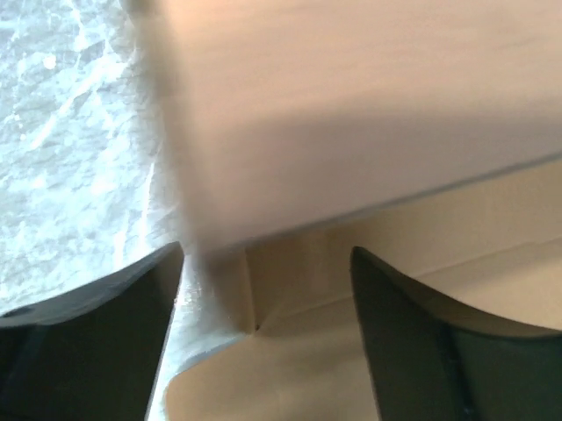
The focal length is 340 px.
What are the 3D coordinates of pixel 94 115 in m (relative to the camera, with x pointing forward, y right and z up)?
(0.234, -0.127, 0.067)

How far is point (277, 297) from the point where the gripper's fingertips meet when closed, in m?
0.065

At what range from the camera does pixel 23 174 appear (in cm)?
21.7

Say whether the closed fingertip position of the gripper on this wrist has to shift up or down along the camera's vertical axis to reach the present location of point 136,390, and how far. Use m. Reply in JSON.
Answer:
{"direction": "down", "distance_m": 0.036}

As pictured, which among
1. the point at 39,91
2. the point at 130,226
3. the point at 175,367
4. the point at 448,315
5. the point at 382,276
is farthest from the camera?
the point at 39,91

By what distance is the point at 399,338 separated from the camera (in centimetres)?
8.9

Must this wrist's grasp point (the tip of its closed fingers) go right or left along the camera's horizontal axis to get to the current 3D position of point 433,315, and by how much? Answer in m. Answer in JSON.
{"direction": "right", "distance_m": 0.040}

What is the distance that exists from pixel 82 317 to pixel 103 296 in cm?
1.3

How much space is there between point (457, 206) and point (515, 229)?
42 mm

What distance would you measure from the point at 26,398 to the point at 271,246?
0.516 ft

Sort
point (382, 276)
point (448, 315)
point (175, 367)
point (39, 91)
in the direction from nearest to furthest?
point (448, 315) < point (382, 276) < point (175, 367) < point (39, 91)

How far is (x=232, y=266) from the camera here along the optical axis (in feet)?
0.687

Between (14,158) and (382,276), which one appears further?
(14,158)

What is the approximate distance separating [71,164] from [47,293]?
0.269 ft

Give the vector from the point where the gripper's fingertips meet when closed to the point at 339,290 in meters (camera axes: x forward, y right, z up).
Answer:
(0.058, 0.042, -0.029)

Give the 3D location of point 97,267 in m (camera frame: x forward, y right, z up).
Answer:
(0.203, -0.109, -0.033)

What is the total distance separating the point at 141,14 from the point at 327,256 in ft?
0.764

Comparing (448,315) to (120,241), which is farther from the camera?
(120,241)

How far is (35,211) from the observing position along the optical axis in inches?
8.27

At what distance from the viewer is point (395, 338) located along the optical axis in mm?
92

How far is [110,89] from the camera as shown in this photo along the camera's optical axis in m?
0.241

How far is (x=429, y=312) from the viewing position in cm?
7.9

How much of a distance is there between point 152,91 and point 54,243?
12.1 cm

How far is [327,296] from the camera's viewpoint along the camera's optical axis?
0.674 feet

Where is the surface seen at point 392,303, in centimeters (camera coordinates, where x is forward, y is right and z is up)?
(9.5, 3.1, -2.5)

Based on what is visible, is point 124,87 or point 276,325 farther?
point 124,87

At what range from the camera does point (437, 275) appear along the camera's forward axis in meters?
0.216
